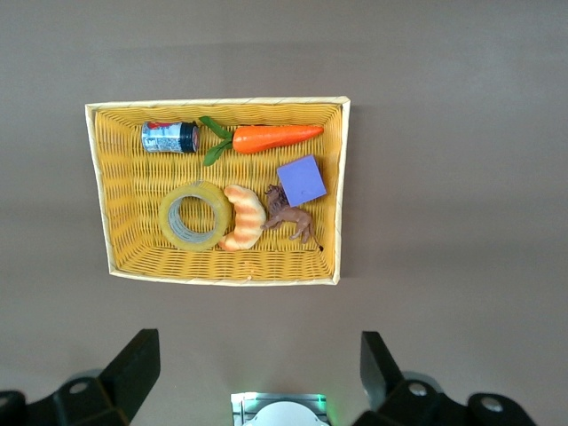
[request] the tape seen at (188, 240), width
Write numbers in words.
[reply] twelve centimetres
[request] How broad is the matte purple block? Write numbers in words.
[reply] six centimetres
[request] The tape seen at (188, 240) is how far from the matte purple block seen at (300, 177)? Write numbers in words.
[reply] twenty-two centimetres
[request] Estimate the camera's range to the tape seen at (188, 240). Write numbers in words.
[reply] fifty-eight centimetres
